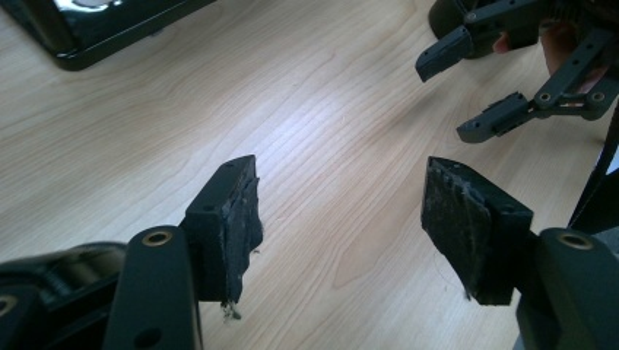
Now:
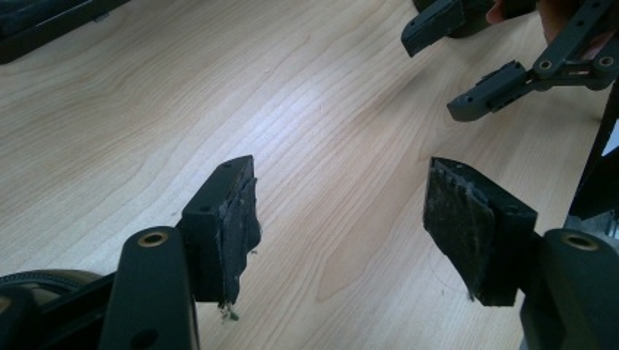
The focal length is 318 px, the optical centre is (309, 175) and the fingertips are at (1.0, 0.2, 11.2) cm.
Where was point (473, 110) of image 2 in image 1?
[480, 133]
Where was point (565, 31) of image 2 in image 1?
[563, 67]
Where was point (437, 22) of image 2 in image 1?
[448, 53]
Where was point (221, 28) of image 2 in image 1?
[257, 44]
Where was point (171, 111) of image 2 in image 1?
[213, 115]
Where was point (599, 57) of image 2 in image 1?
[592, 92]
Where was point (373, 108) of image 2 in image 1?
[389, 120]
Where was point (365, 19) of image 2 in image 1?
[385, 39]
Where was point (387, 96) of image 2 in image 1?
[402, 110]
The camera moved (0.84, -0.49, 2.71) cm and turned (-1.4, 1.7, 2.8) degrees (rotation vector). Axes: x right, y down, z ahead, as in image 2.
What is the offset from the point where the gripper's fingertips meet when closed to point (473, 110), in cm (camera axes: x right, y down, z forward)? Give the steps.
Same point in image 1: (480, 133)
Lens distortion: small
Corrected for the turn = (480, 133) rotated by (1.4, -1.7, -2.8) degrees = (466, 118)
Disparity in y = 118 - 110 = 8 px, too small to triangulate
Depth by eye ~ 20.5 cm
Right of the camera = (x - centre x) * depth / focal length = (473 - 309) * 20.5 / 318 = 10.6 cm
Down from the camera = (y - centre y) * depth / focal length = (110 - 175) * 20.5 / 318 = -4.2 cm
Offset = (right, down, depth) - fingertips = (10.6, -4.2, 20.5) - (1.0, 0.2, 11.2) = (9.6, -4.4, 9.3) cm
Between the fingers? no
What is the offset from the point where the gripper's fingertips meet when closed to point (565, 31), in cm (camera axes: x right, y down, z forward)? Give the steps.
Same point in image 1: (563, 67)
Lens distortion: small
Corrected for the turn = (563, 67) rotated by (1.4, -1.7, -2.8) degrees = (544, 49)
Disparity in x = 544 - 565 = -21 px
Pixels from centre = 544 - 309 = 235 px
Depth = (focal length * move right - pixels from centre * move ahead) / disparity = (318 * 0.84 - 235 * 2.71) / (-21) = (267.12 - 636.85) / (-21) = -369.73 / (-21) = 17.6 cm
Right of the camera ~ 14.3 cm
Down from the camera ~ -8.1 cm
Offset = (right, down, depth) - fingertips = (14.3, -8.1, 17.6) - (1.0, 0.2, 11.2) = (13.3, -8.3, 6.4) cm
Between the fingers? no
